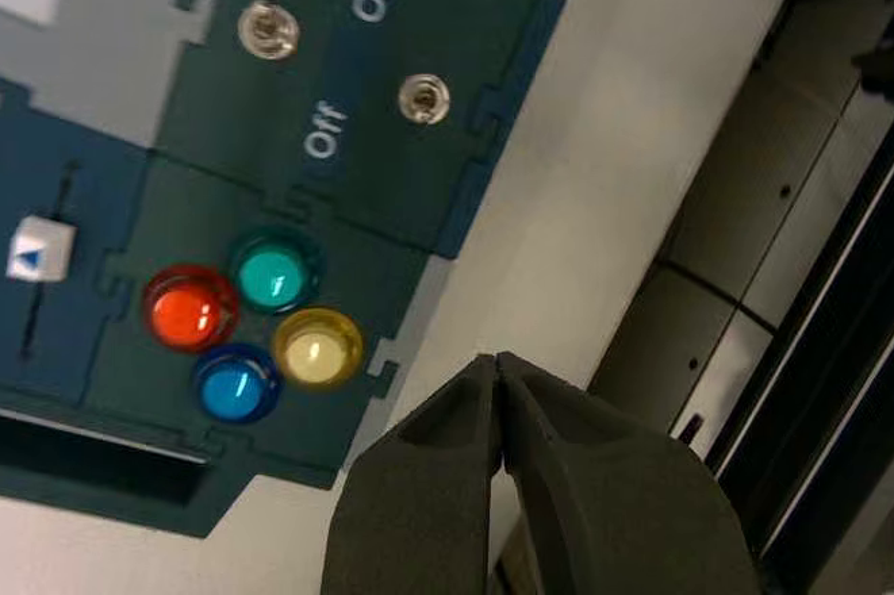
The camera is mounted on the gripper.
<question>How wide is the bottom switch @ [424, 98] from the gripper's point of view, in mm? Just the number.</question>
<answer>18</answer>
<question>Report the depth value at the bottom switch @ [424, 98]. (in mm) Just the number.</question>
<answer>201</answer>
